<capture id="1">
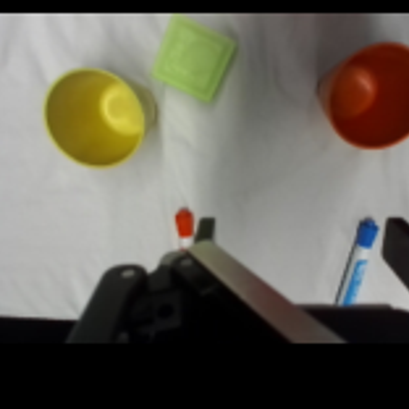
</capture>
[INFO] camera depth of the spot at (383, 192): 13.0 in
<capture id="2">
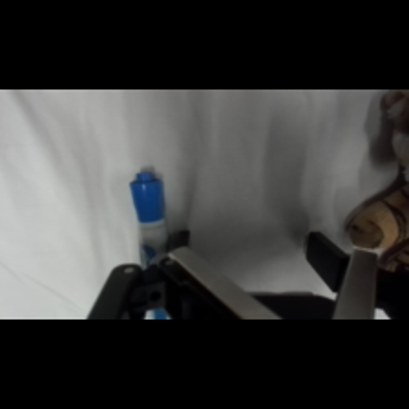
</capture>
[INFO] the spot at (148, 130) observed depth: 5.2 in
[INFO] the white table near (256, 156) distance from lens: 5.5 in
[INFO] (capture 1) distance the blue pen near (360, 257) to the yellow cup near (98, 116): 12.9 in
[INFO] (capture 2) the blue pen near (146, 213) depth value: 5.3 in
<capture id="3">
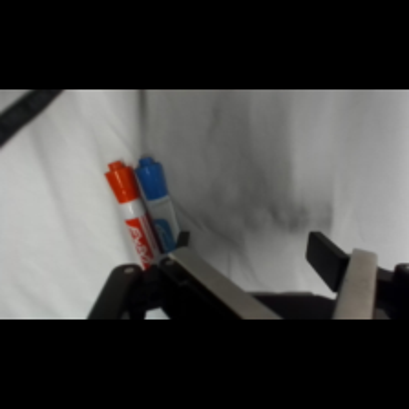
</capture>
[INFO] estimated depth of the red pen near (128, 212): 6.3 in
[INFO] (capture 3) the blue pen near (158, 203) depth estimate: 6.3 in
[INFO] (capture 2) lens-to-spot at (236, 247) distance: 6.1 in
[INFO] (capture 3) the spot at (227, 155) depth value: 6.5 in
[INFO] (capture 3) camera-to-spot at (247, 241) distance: 7.4 in
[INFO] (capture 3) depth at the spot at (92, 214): 6.8 in
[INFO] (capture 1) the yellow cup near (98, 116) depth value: 13.0 in
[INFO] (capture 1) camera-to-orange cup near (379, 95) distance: 11.3 in
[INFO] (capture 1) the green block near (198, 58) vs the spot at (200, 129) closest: The green block near (198, 58)
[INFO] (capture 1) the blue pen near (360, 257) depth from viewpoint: 14.0 in
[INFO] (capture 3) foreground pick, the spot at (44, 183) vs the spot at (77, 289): The spot at (44, 183)
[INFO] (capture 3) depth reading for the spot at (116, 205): 6.8 in
